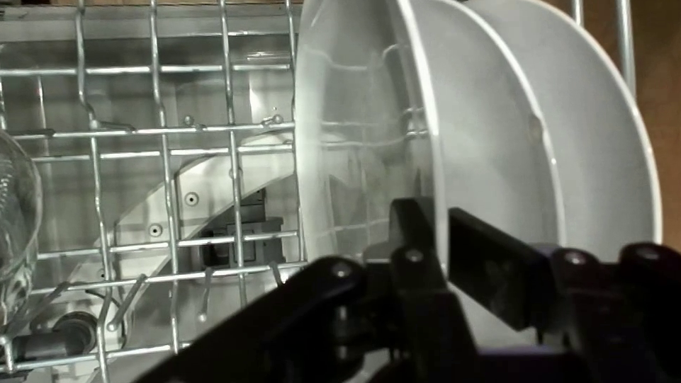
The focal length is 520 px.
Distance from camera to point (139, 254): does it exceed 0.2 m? yes
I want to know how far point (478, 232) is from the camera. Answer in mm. approx. 145 mm
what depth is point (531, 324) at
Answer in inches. approx. 4.1 in
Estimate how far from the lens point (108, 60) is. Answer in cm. approx. 68.4 cm
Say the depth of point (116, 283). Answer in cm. approx. 32.3 cm
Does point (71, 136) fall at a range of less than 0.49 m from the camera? yes
